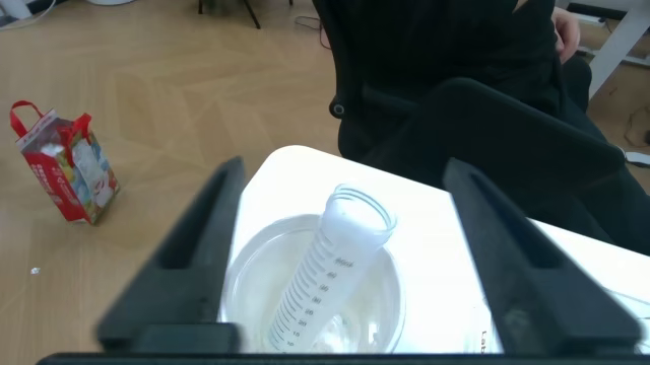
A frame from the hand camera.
Query: Which is further into the scene, the surface at <79, 16> or the surface at <109, 134>?
Result: the surface at <79, 16>
Query: If you measured from the camera, would the surface at <60, 228> or the surface at <530, 61> be closer?
Result: the surface at <530, 61>
Query: the camera and the surface at <411, 254> less than 0.5 m apart? Reply YES or NO.
Result: YES
Query: How far is the surface at <38, 198> from where the picture was taken (metres)? A rough figure will do.
Result: 1.10 m
Query: Estimate how far from the lens the surface at <272, 214> is. Answer in metres. A rough figure will do.
Result: 0.26 m
